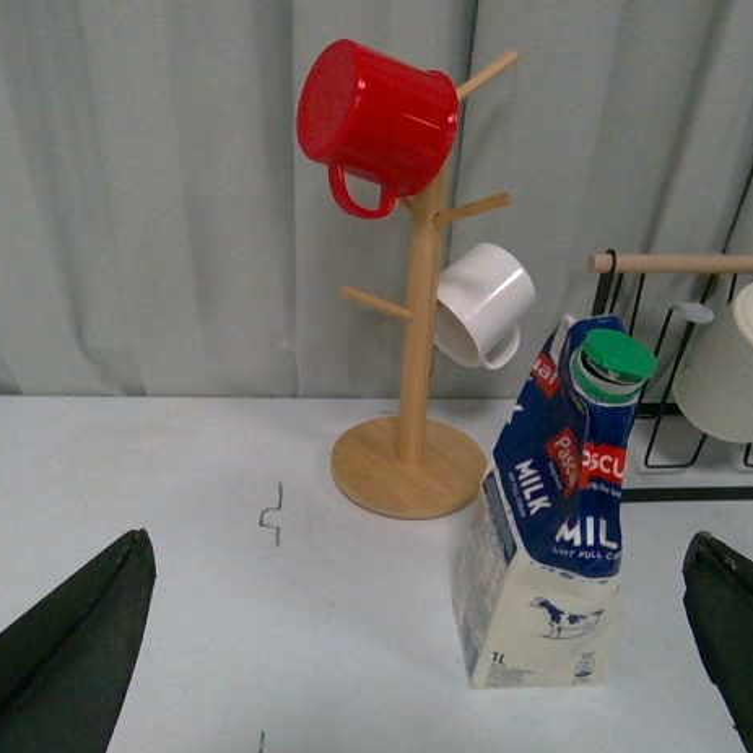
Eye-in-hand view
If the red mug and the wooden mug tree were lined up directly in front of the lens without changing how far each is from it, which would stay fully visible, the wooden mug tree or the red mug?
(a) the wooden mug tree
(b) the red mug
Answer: (b) the red mug
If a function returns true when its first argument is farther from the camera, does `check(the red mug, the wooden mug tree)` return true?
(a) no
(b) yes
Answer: (a) no
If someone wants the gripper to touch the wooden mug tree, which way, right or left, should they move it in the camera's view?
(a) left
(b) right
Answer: (b) right
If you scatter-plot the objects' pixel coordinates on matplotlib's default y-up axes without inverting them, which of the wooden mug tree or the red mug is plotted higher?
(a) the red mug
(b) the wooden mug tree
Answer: (b) the wooden mug tree
